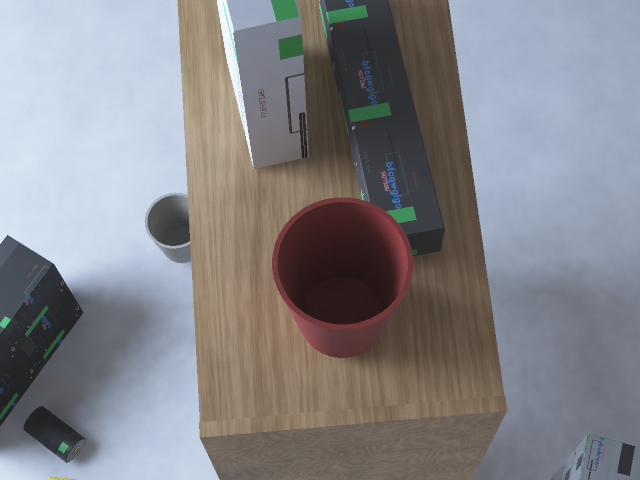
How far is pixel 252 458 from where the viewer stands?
840mm

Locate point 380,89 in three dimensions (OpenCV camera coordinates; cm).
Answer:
(3.8, -9.5, 81.1)

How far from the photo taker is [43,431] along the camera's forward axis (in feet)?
4.55

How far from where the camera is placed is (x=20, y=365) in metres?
1.38

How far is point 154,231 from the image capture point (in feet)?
4.77

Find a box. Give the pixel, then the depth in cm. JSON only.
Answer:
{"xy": [267, 76], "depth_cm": 72.4}

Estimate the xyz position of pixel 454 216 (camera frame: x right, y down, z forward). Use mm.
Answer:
(86, -15, 821)

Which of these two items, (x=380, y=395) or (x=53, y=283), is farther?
(x=53, y=283)

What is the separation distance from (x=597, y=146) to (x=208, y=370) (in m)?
0.87

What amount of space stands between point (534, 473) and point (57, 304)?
549mm

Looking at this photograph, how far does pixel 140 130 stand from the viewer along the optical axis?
1553 mm

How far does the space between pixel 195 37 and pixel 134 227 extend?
66.2 centimetres

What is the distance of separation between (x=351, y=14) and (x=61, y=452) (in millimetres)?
732

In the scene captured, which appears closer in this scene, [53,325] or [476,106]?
[53,325]

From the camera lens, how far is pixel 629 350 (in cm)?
144.4

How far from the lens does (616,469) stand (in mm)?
1170

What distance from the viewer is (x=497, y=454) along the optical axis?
1404 mm

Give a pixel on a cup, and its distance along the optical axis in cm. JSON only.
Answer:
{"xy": [170, 226], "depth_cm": 149.3}
